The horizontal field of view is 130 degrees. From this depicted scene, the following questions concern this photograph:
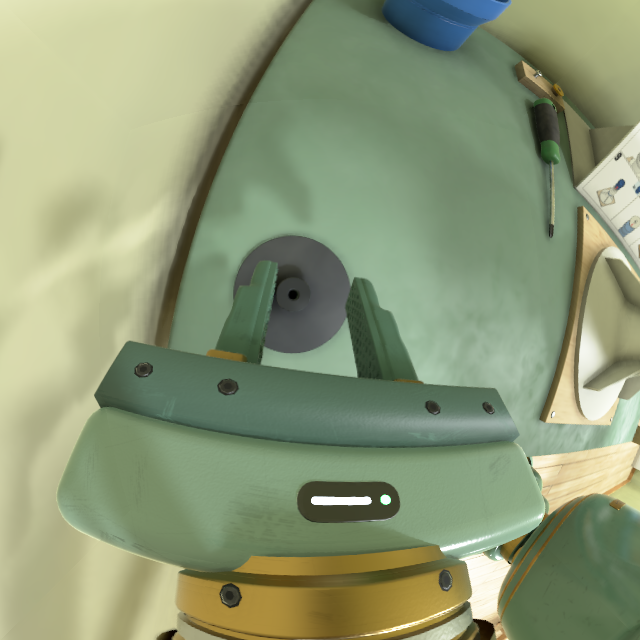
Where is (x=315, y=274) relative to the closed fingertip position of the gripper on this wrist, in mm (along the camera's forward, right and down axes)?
(50, 1, -14)

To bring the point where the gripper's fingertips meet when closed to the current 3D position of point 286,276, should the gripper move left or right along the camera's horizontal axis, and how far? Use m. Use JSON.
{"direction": "left", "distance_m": 0.020}

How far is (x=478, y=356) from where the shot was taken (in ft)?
0.77

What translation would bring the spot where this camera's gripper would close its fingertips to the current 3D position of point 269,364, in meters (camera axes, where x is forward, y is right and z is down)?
(0.054, -0.034, 0.052)

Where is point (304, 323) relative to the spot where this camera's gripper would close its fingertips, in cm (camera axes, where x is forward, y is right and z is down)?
(5.2, -0.7, 2.1)

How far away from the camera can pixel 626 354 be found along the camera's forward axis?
0.21 meters

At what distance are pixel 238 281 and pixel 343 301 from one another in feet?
0.26

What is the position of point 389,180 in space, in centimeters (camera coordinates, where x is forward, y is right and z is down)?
(20.6, 5.7, -11.4)

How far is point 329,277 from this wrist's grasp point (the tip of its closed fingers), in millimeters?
54

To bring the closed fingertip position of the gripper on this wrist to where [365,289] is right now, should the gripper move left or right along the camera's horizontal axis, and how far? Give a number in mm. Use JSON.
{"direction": "right", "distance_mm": 26}

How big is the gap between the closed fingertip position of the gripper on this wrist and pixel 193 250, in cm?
10.2

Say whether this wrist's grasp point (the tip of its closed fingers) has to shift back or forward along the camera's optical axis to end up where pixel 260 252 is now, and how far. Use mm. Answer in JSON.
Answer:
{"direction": "forward", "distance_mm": 42}

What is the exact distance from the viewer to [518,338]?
0.24 metres

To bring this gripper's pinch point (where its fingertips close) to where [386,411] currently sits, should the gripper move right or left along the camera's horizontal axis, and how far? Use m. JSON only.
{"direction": "right", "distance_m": 0.019}

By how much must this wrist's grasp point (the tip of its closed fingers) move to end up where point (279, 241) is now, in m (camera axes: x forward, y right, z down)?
(0.043, -0.025, -0.037)

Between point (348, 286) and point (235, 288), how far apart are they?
82 millimetres

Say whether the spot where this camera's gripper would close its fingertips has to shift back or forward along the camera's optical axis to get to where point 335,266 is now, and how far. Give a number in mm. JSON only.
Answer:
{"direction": "forward", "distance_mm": 51}

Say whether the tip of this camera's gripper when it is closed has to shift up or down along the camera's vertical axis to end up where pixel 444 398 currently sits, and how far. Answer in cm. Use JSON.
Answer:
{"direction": "down", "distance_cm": 4.0}

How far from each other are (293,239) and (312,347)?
0.08 m

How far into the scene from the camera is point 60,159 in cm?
6.1
